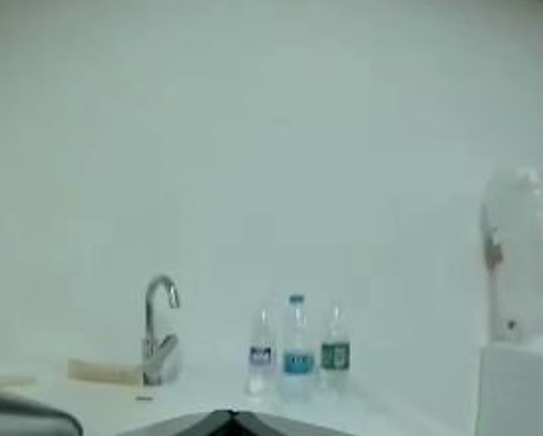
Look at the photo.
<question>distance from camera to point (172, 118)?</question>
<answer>about 0.893 meters</answer>
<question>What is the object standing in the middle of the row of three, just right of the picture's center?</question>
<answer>It is a clear plastic bottle with a blue label and a blue cap.</answer>
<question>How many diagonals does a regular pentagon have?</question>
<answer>A regular pentagon has five diagonals.</answer>
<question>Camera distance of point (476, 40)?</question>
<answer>about 1.145 meters</answer>
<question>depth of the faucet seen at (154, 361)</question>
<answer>about 0.593 meters</answer>
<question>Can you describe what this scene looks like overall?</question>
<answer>A white counter stands against a plain pale wall, with a shiny metal tap and some clear plastic bottles on it. A light tan object lies by the tap, and a whitish, translucent-looking item rests at the right edge. Dark parts, probably of the gripper, show along the bottom of the picture.</answer>
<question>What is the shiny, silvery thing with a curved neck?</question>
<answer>It is a metal faucet.</answer>
